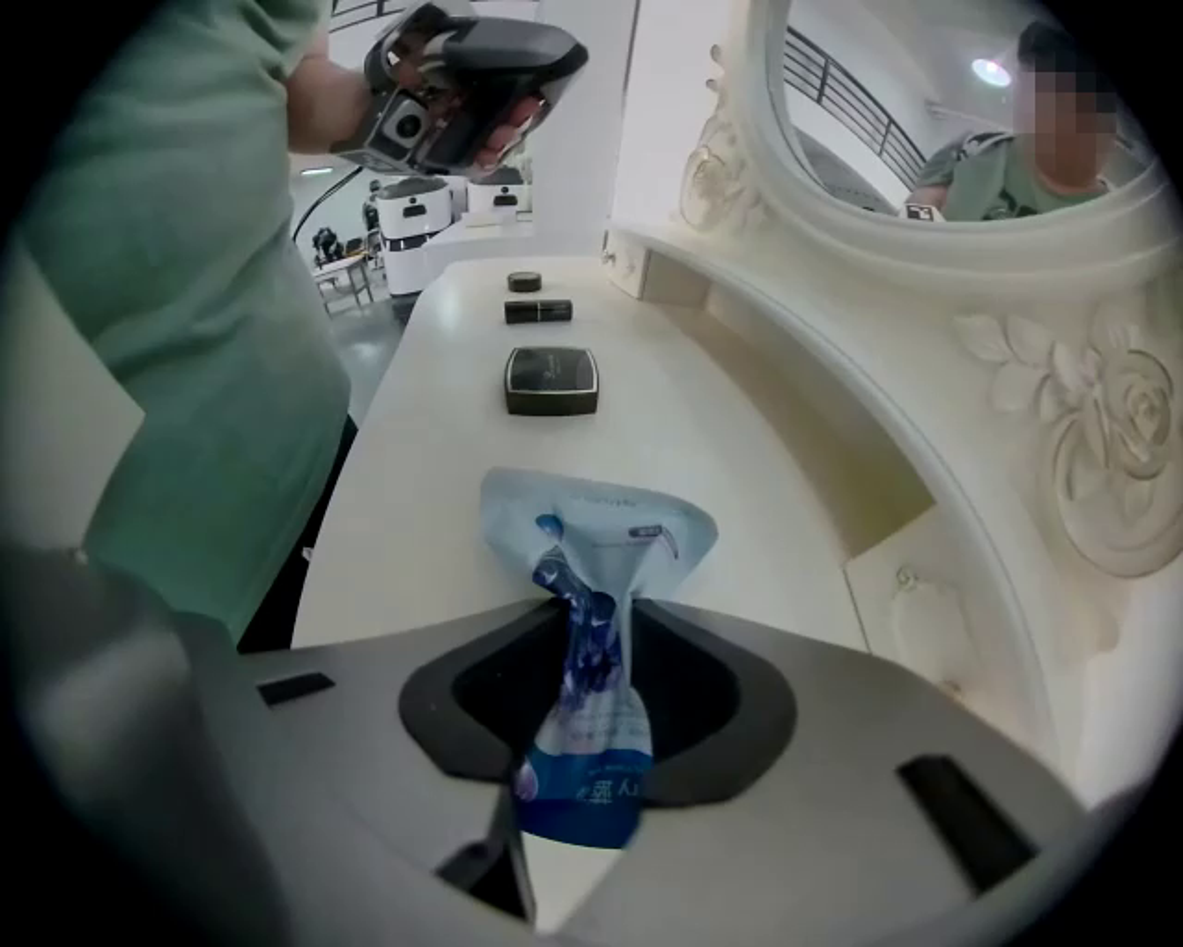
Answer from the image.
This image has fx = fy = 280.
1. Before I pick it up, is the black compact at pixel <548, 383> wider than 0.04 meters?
Yep.
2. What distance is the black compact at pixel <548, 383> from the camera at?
Roughly 18.4 centimeters.
